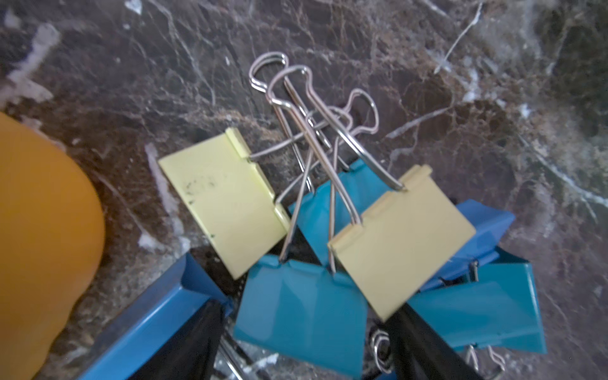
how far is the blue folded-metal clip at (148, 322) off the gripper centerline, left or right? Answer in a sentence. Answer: The horizontal offset in the image from the tool tip to the blue folded-metal clip at (148, 322) is 0.054 metres to the left.
